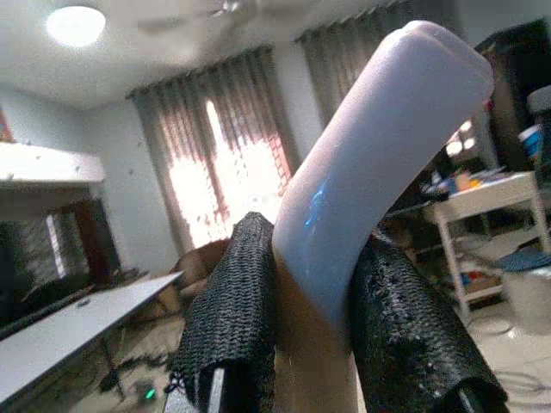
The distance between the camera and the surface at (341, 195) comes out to 0.072 metres.
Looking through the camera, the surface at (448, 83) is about 0.069 metres away.
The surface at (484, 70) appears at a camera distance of 0.072 metres.
